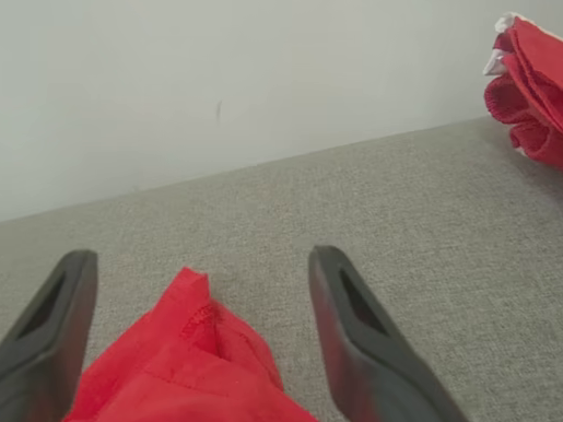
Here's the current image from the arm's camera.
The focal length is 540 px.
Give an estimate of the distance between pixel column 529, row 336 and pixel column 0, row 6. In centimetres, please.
about 48.8 centimetres
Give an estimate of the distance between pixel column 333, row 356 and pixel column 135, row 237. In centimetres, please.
about 25.2 centimetres
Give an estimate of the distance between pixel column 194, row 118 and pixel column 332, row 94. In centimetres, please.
about 13.4 centimetres
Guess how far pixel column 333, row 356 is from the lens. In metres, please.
about 0.092 metres
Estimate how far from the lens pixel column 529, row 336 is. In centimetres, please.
about 20.5 centimetres
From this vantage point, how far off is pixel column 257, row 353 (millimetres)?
about 204 millimetres
